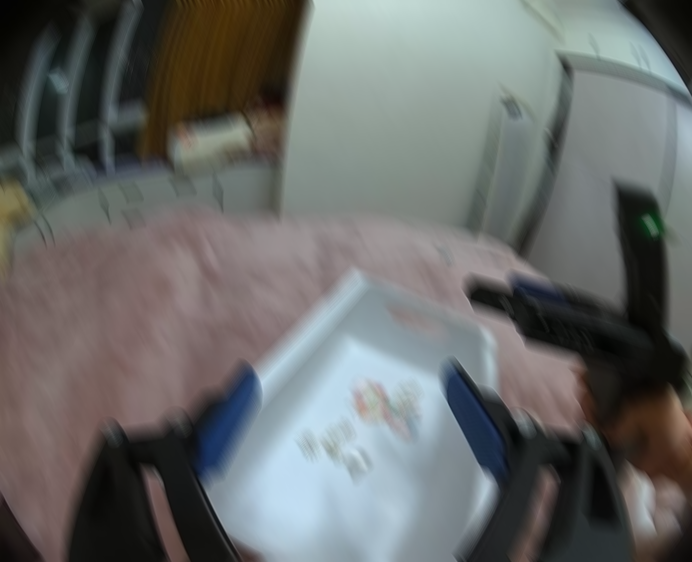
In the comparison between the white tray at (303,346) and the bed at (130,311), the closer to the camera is the white tray.
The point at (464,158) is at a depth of 1272mm.
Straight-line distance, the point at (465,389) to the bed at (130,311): 351mm.
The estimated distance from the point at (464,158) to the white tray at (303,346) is 1529mm.
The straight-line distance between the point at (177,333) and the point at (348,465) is 249mm.
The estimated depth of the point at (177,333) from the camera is 278mm.
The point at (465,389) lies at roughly 92mm from the camera.
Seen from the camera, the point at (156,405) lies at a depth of 194mm.
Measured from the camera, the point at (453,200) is 1415mm away.
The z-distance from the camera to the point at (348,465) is 216mm.
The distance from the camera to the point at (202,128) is 1038mm.
